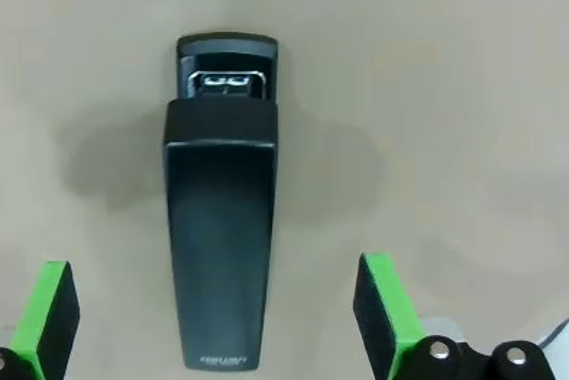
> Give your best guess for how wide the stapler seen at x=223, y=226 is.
2.7 cm
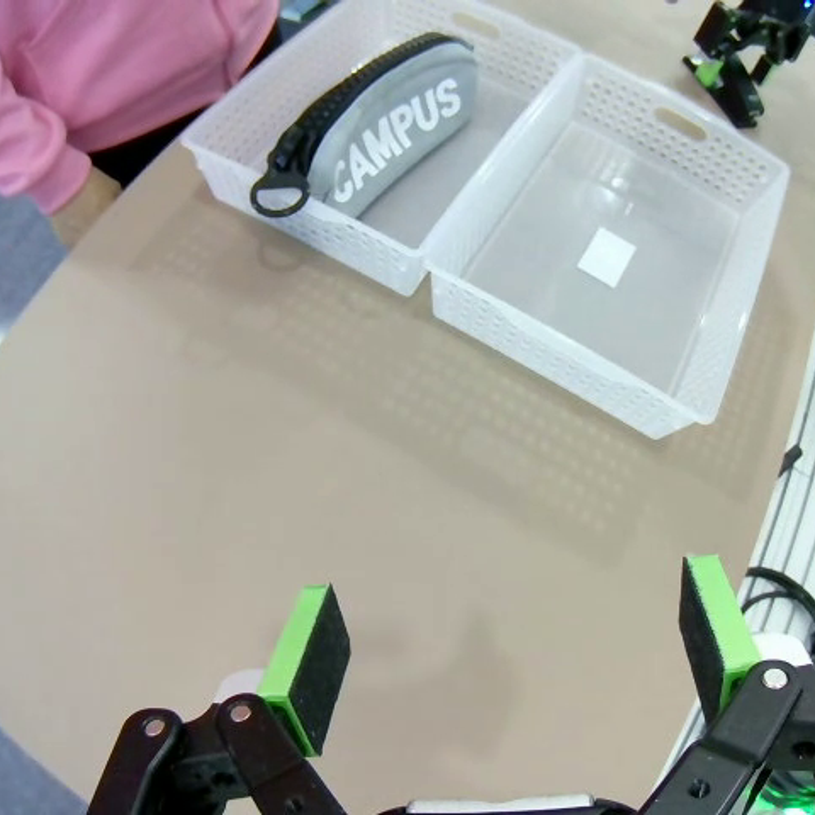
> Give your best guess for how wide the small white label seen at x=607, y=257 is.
3.5 cm
